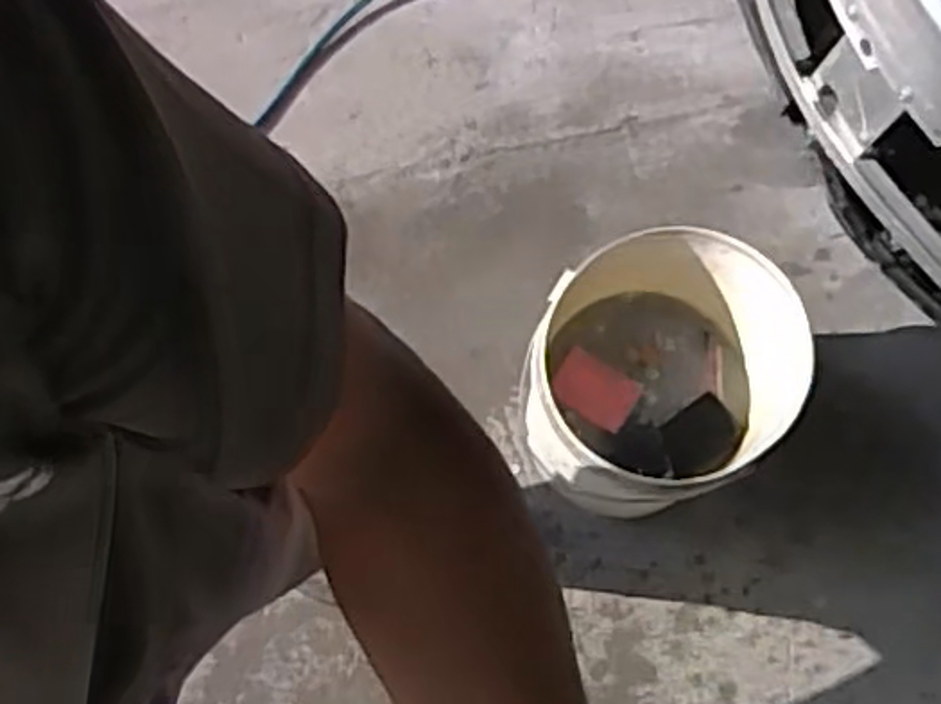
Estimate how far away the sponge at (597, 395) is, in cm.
133.2
